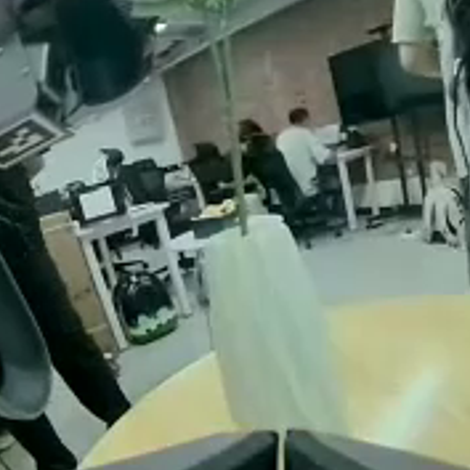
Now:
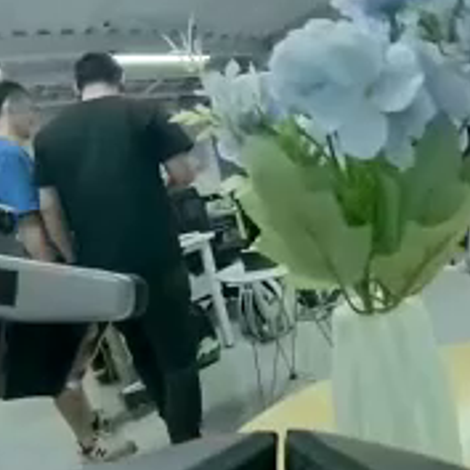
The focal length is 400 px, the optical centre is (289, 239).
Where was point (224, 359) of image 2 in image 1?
[181, 329]
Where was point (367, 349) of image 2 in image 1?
[224, 283]
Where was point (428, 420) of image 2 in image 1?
[288, 355]
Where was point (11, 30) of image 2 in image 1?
out of view
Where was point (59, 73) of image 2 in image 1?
hidden
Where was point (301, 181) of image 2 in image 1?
moved
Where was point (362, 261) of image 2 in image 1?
moved
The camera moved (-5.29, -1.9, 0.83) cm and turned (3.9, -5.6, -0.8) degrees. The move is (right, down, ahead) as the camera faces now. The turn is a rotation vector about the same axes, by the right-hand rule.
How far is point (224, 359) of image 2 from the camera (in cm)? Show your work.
Match in image 1: (181, 329)
Lens distortion: small
Corrected for the turn = (181, 329) rotated by (-3.9, 5.6, 0.8) degrees = (219, 355)
Parallax in x = 219 - 224 = -5 px, too small to triangulate
Estimated depth ~ 244.0 cm
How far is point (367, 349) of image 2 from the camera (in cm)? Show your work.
Match in image 1: (224, 283)
Lens distortion: small
Corrected for the turn = (224, 283) rotated by (-3.9, 5.6, 0.8) degrees = (262, 310)
Parallax in x = 262 - 367 = -105 px
Pixels from centre = 262 - 289 = -27 px
Depth = (focal length * move right - pixels from centre * move ahead) / parallax = (400 * (-5.29) - (-27) * 0.83) / (-105) = (-2116 - (-22.41)) / (-105) = -2093.59 / (-105) = 19.9 cm
